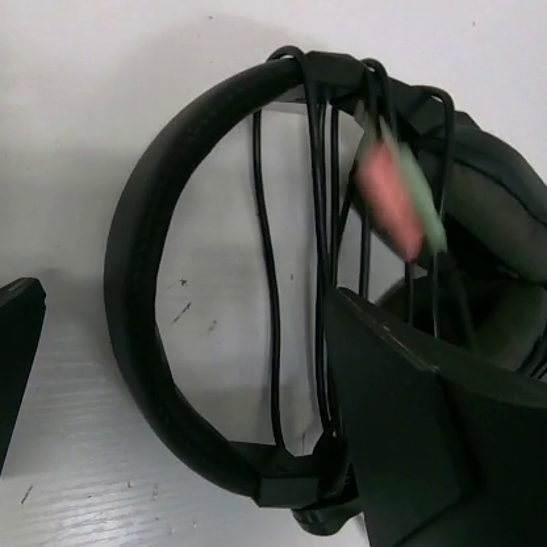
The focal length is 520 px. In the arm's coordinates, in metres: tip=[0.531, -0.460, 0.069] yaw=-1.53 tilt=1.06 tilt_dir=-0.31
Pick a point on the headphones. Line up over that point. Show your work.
Headphones: at (137, 258)
Where the gripper would land: (125, 290)
Offset right in the image ≈ -0.016 m (measured in the arm's xy plane; from this camera angle, the point appears right of the landing spot)
Offset up in the image ≈ 0.011 m
Image right, in the arm's axes = (cos(yaw), sin(yaw)) = (cos(-1.53), sin(-1.53)) = (0.041, -0.999)
Image up, in the arm's axes = (-sin(yaw), cos(yaw)) = (0.999, 0.041)
Move = offset right × image right + offset up × image up = -0.016 × (0.041, -0.999) + 0.011 × (0.999, 0.041) = (0.010, 0.016) m
New position = tip + move = (0.531, -0.460) + (0.010, 0.016) = (0.541, -0.444) m
Distance to move = √(0.010² + 0.016²) = 0.019 m
Already lined up (within 0.02 m)? 0.019 < 0.02, so yes
